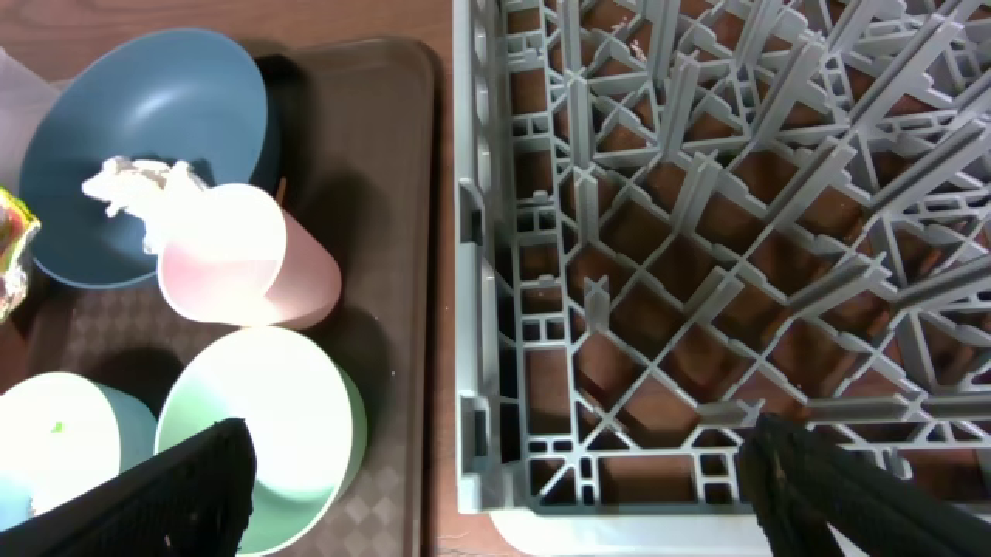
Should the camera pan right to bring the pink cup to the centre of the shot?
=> no
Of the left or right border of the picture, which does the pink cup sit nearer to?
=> left
